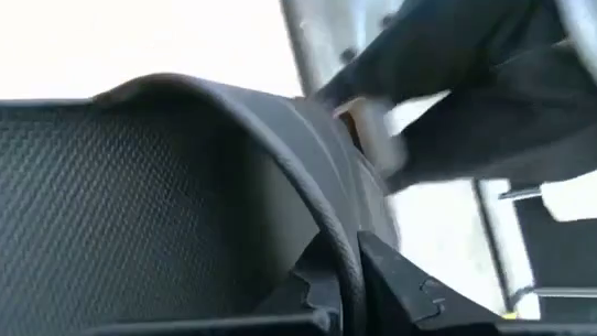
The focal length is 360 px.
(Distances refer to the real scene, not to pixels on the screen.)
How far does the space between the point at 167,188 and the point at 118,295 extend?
0.04 m

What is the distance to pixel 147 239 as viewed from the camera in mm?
133

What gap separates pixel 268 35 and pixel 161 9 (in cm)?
6.4

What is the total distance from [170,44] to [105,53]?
0.03 m

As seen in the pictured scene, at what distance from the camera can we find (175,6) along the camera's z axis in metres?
0.20

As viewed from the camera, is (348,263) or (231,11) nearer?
(348,263)

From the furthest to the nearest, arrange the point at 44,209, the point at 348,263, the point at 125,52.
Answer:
the point at 125,52 → the point at 44,209 → the point at 348,263

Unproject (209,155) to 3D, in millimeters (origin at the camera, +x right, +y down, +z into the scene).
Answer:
(-35, -5, 145)

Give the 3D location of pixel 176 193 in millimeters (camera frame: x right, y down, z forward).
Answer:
(-47, 10, 140)

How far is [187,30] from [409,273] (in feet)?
0.60

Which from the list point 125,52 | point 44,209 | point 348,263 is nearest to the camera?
point 348,263

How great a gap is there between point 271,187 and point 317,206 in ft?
0.25

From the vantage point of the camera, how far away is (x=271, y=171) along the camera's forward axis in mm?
150

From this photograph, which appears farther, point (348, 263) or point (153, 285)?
point (153, 285)

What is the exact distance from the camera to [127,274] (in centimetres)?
12.9

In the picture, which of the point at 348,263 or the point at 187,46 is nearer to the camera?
the point at 348,263

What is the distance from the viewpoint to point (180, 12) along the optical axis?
20.2 centimetres

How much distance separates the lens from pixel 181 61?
0.20 metres

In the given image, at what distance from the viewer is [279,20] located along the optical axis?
0.24 meters

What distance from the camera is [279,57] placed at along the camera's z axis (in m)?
0.23

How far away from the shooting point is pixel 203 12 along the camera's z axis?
20.9 cm

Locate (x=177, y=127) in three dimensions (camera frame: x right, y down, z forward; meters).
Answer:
(-0.046, -0.015, 0.139)

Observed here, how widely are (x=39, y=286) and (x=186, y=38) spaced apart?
0.457 feet
